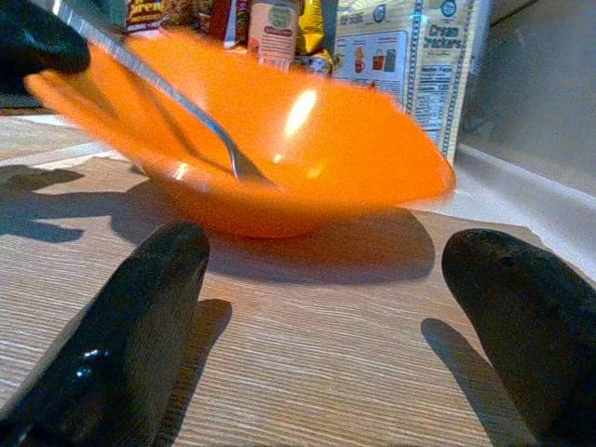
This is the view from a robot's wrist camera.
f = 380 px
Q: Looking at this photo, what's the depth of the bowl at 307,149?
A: Roughly 25.6cm.
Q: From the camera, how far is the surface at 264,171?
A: Roughly 23.8cm.
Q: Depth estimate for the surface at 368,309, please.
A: Roughly 13.3cm.
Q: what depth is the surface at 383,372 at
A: Roughly 10.3cm.
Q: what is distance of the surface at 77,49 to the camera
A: Roughly 13.6cm.
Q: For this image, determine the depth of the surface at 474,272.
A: Roughly 9.0cm.
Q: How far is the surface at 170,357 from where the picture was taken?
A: Roughly 7.4cm.
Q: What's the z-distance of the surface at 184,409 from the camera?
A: Roughly 8.3cm.
